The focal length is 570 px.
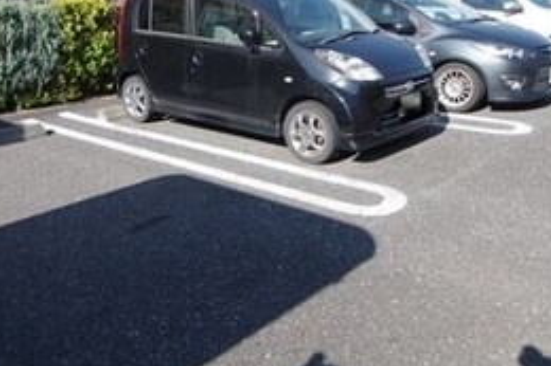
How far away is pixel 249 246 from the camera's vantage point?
3779mm

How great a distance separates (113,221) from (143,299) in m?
1.13

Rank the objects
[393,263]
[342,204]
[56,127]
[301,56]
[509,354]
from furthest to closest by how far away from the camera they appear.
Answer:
[56,127]
[301,56]
[342,204]
[393,263]
[509,354]

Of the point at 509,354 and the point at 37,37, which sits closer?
the point at 509,354

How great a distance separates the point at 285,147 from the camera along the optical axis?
5883 mm

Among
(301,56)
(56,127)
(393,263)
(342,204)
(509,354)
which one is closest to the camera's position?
(509,354)

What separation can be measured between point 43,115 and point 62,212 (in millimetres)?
3285

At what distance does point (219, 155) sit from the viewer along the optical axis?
5619 millimetres

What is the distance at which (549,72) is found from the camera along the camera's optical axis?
703 centimetres

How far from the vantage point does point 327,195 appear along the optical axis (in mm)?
4587

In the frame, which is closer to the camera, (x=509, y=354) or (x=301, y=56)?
(x=509, y=354)

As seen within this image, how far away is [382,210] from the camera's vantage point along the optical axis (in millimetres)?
4299

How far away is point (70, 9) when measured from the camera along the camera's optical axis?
7.46 m

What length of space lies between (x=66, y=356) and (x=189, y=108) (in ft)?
12.5

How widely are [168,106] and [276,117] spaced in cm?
150

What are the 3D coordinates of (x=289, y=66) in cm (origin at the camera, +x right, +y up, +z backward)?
(13, 111, -530)

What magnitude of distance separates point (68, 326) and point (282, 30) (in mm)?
3396

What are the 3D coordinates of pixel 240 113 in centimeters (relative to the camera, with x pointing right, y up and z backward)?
(-36, 73, -581)

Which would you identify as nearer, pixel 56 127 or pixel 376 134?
pixel 376 134

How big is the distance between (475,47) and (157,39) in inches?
149

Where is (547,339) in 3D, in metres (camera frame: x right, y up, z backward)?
(1.31, -0.74, -2.87)

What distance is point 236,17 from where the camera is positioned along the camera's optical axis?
563 centimetres

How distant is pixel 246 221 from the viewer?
164 inches
